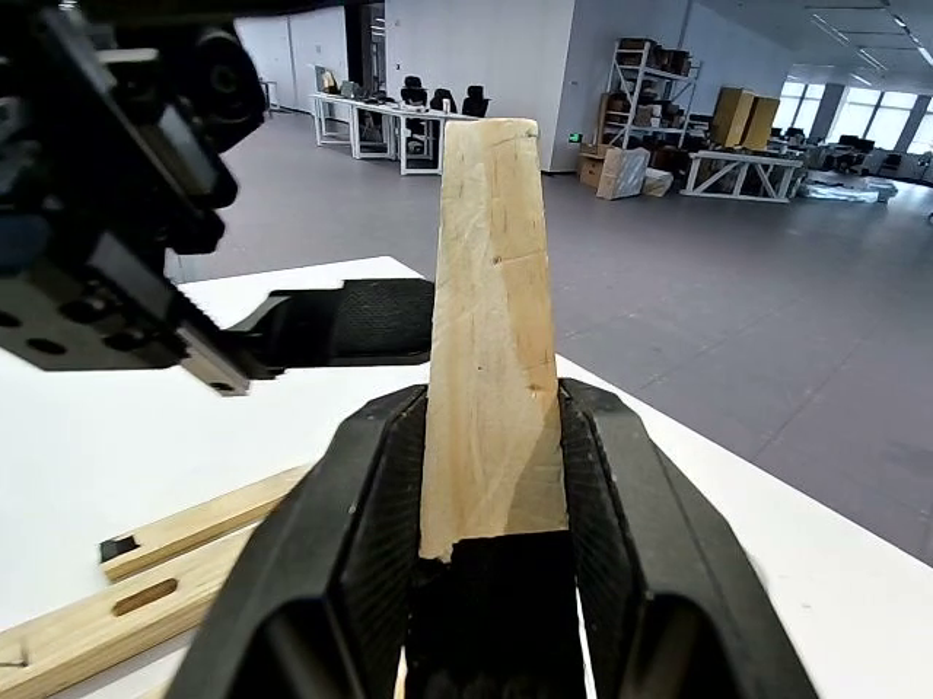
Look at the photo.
Looking at the picture, what's the actual width of the slat at pixel [493, 465] (millimetres)? Return JSON. -> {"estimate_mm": 28}
Estimate depth: the slat at pixel [493, 465]. I need it in millimetres. Return JSON. -> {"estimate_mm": 91}
